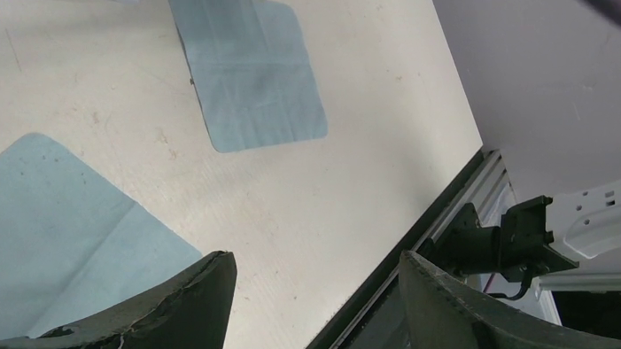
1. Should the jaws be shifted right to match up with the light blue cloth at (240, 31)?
Nope
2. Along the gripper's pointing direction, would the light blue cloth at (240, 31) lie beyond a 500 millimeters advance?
Nope
